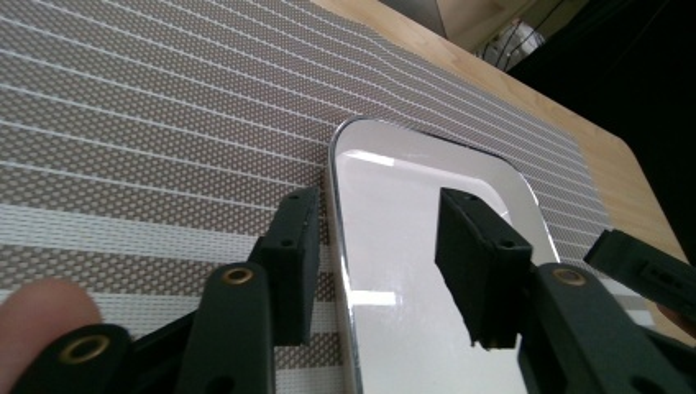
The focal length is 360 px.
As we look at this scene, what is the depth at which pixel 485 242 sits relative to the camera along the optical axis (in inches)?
3.04

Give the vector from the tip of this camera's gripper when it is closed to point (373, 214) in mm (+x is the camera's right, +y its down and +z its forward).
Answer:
(2, 1, 57)

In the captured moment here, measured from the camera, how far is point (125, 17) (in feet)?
0.462

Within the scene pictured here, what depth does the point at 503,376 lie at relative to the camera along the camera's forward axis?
6.90 inches

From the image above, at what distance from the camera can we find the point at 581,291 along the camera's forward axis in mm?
66

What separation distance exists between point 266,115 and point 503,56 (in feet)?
5.844

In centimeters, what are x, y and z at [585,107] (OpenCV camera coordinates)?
(68.6, -26.0, 102.3)

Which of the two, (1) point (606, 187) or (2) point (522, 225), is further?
(1) point (606, 187)

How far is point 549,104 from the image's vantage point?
36.4 centimetres

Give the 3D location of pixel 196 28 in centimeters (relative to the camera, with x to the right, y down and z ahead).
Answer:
(-6.8, -7.5, 15.7)

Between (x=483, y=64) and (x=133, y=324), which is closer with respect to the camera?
(x=133, y=324)

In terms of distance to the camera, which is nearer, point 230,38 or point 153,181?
point 153,181

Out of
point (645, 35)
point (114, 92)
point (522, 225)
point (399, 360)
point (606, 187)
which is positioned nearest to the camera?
point (114, 92)

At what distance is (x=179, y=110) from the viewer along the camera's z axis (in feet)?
0.450

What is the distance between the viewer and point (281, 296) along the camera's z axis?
0.247ft

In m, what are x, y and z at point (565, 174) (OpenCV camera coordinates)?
(0.193, -0.020, 0.314)

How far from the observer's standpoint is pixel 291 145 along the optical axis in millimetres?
161

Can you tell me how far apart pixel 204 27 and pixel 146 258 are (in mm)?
108

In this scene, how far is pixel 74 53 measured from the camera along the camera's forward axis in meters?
0.124

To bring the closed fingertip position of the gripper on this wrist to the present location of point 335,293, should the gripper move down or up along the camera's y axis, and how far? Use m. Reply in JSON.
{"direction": "down", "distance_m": 0.031}

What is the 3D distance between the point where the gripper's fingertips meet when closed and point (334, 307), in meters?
0.047

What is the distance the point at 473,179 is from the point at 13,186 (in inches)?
8.55

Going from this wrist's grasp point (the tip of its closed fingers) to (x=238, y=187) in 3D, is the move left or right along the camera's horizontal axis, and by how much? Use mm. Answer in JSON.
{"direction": "left", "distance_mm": 52}

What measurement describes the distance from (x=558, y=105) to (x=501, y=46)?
1.515 metres

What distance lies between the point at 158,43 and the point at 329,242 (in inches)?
4.21

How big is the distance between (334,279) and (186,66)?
0.351 ft

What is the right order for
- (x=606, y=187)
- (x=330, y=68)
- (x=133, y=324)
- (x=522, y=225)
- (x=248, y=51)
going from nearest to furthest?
(x=133, y=324), (x=248, y=51), (x=330, y=68), (x=522, y=225), (x=606, y=187)
